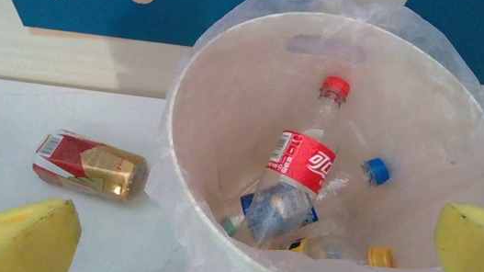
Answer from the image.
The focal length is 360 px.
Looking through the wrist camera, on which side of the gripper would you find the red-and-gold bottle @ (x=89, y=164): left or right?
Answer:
left
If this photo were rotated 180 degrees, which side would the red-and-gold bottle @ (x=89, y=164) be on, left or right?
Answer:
right
